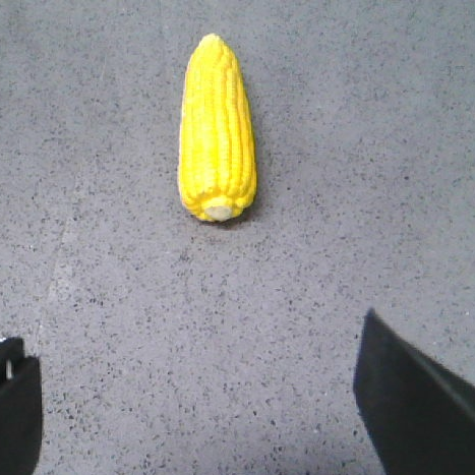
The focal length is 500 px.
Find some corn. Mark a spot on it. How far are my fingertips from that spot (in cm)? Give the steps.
Where the fingertips would meet: at (197, 369), depth ≈ 11.7 cm
Corn: at (218, 126), depth ≈ 32.9 cm
Forward = object depth - fingertip depth = 32.9 - 11.7 = 21.2 cm
Right of the fingertips ≈ 1.9 cm
Down from the fingertips ≈ -10.1 cm
Straight-line distance = sqrt(forward^2 + right^2 + down^2) = sqrt(21.2^2 + 1.9^2 + (-10.1)^2) = 23.6 cm
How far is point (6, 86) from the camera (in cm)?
43.2
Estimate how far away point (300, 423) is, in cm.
26.4
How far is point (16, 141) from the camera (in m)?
0.392
